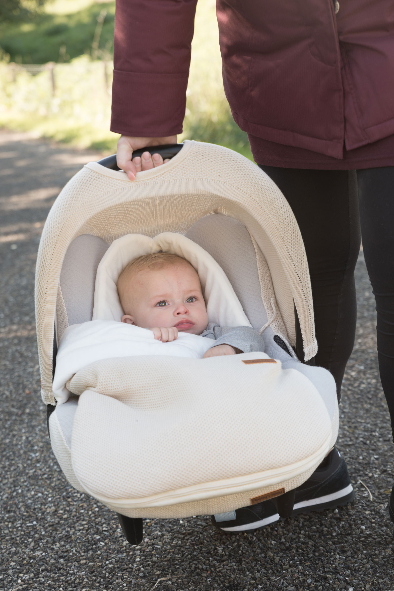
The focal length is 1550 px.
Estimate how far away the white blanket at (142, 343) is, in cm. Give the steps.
Edge pixels: (54, 393), (214, 340)
Actual size ≈ 25.5 cm
Apparent size = √((214 - 54)² + (393 - 340)²) = 169 px
Distance = focal length × actual size / apparent size = 1550 × 25.5 / 169 = 233.9 cm
